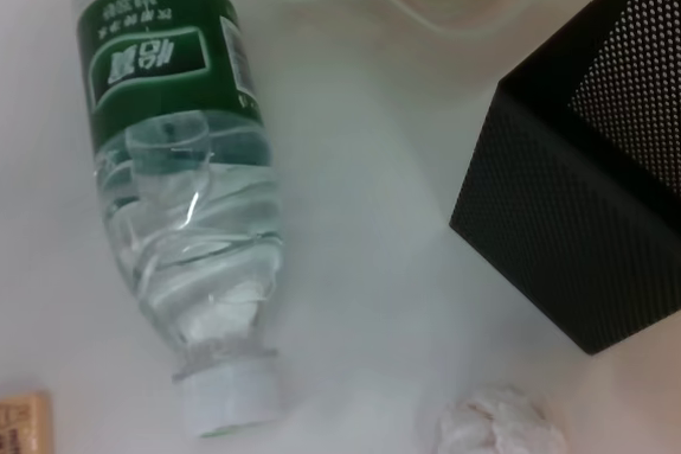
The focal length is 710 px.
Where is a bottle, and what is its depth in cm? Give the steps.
Position in the image: (186, 180)
Edges: (99, 196), (269, 164)
Span in the image = √((269 − 99)² + (196 − 164)²) = 173 px
True span ≈ 5.6 cm
Distance = focal length × true span / span in the image = 710 × 5.6 / 173 = 23.0 cm
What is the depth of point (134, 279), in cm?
22.8
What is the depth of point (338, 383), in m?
0.258
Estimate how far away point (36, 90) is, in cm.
30.5
